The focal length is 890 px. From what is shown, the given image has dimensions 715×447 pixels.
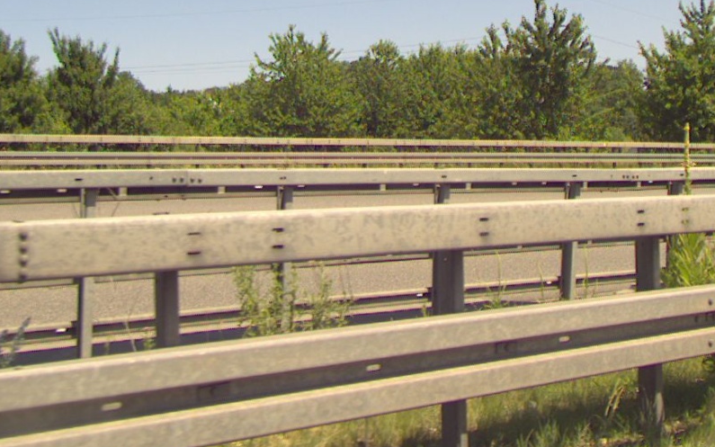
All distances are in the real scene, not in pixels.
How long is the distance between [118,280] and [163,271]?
0.19 meters

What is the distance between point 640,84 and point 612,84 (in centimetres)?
675

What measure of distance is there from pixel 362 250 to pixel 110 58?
136 feet

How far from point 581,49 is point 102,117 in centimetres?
2227

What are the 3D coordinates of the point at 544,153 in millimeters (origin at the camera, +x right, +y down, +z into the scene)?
(6315, -2318, 29999)

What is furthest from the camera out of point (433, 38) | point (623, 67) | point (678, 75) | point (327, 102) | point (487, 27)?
point (433, 38)

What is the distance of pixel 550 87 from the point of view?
33553 millimetres

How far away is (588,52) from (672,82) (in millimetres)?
6432

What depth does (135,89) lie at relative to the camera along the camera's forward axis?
4401 centimetres

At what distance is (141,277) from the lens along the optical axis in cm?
303

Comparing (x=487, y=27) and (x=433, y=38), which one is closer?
(x=487, y=27)

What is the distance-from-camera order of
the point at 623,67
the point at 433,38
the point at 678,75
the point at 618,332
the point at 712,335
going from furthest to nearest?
1. the point at 433,38
2. the point at 623,67
3. the point at 678,75
4. the point at 712,335
5. the point at 618,332

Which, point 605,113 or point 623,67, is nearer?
point 605,113

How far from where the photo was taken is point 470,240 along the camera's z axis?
3.85 metres

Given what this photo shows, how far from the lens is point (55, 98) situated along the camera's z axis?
41.6 metres

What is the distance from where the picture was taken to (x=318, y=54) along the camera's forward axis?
47.9 meters

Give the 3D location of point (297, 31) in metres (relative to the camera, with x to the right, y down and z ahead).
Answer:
(-3.32, -10.17, 47.75)

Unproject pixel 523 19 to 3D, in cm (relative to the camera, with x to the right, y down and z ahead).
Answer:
(644, -760, 3383)

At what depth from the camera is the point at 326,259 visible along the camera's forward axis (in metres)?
3.43

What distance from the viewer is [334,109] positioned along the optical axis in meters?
46.5

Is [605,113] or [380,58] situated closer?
[605,113]

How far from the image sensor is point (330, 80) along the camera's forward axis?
4995 cm

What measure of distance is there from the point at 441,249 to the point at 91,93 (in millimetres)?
40395
